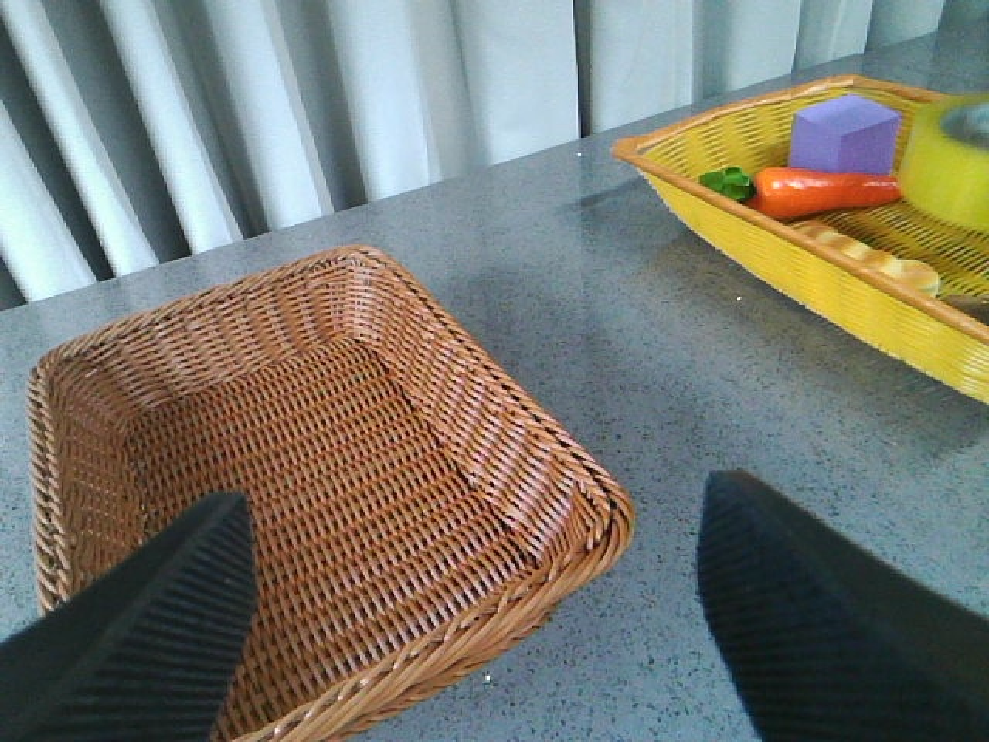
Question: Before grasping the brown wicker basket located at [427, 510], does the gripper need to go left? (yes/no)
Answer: yes

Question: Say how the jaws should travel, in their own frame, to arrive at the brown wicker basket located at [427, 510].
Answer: 3.2 cm to the left, 15.6 cm down, 25.3 cm forward

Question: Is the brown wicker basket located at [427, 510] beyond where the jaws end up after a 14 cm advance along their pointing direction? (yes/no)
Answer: yes

